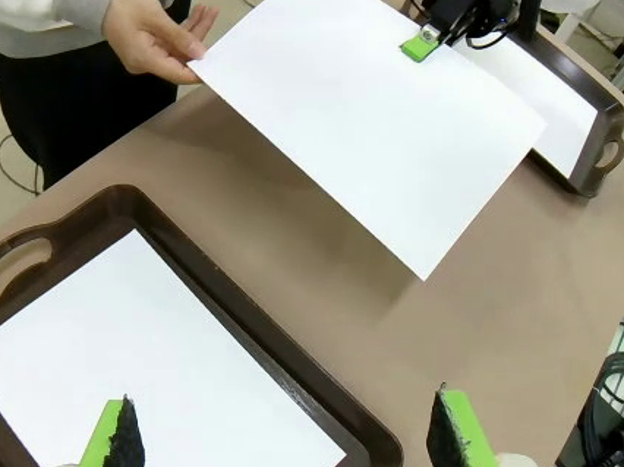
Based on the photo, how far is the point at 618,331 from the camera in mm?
787

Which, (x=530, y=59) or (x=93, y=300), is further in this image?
(x=530, y=59)

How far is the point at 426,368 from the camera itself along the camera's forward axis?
519mm

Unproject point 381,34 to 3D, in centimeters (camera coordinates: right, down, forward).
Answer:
(7.2, -19.9, 50.3)

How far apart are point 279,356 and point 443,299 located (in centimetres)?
19.6

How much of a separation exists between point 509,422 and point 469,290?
0.152 metres

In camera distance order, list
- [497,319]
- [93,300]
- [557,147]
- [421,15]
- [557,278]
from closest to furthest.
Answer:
1. [93,300]
2. [497,319]
3. [557,278]
4. [557,147]
5. [421,15]

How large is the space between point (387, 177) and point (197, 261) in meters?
0.194

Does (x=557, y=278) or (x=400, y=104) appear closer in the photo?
(x=400, y=104)

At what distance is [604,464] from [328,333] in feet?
1.626

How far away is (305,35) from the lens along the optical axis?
0.492 metres

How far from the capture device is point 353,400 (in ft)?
1.504

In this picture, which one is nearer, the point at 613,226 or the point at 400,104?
the point at 400,104

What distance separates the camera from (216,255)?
52.2 cm

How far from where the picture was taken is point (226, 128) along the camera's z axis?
59.9 centimetres

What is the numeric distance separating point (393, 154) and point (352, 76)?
0.086 m

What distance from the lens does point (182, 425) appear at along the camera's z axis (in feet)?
1.419

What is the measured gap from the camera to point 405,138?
0.467 m

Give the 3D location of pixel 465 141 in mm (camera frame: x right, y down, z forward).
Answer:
(142, -85, 473)

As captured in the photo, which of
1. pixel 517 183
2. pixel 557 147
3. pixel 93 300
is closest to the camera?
pixel 93 300

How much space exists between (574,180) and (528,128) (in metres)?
0.271

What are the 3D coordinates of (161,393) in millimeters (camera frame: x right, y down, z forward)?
(-132, 141, 441)

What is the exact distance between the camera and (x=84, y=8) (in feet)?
1.391
